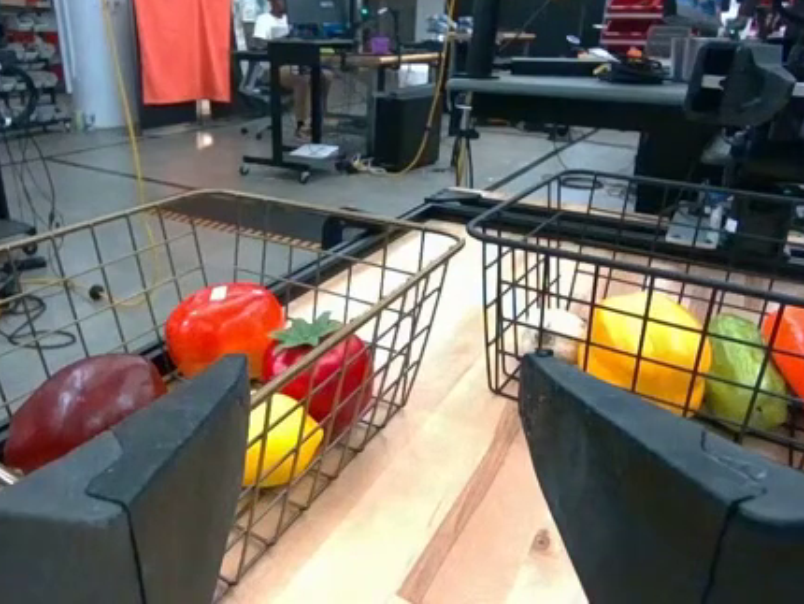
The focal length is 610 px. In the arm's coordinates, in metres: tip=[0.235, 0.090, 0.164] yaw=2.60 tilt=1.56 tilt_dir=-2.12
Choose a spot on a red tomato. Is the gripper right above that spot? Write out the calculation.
Red tomato: at (221, 324)
Spot straight below the gripper: below the picture
Gap right in the picture ≈ -0.080 m
Gap up in the picture ≈ 0.263 m
Picture right, in the arm's axes = (cos(yaw), sin(yaw)) = (cos(2.60), sin(2.60)) = (-0.857, 0.516)
Picture up, in the arm's axes = (-sin(yaw), cos(yaw)) = (-0.516, -0.857)
Move = gap right × picture right + gap up × picture up = -0.080 × (-0.857, 0.516) + 0.263 × (-0.516, -0.857) = (-0.067, -0.267) m
Target = tip + move = (0.235, 0.090) + (-0.067, -0.267) = (0.168, -0.177) m
Distance to move = √((-0.067)² + (-0.267)²) = 0.275 m
Lined up (within 0.02 m)? 0.275 ≥ 0.02, so no
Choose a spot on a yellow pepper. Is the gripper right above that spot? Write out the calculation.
Yellow pepper: at (616, 326)
Spot straight below the gripper: below the picture
Gap right in the picture ≈ 0.175 m
Gap up in the picture ≈ 0.257 m
Picture right, in the arm's axes = (cos(yaw), sin(yaw)) = (cos(2.60), sin(2.60)) = (-0.857, 0.516)
Picture up, in the arm's axes = (-sin(yaw), cos(yaw)) = (-0.516, -0.857)
Move = gap right × picture right + gap up × picture up = 0.175 × (-0.857, 0.516) + 0.257 × (-0.516, -0.857) = (-0.283, -0.130) m
Target = tip + move = (0.235, 0.090) + (-0.283, -0.130) = (-0.048, -0.040) m
Distance to move = √((-0.283)² + (-0.130)²) = 0.311 m
Lined up (within 0.02 m)? 0.311 ≥ 0.02, so no
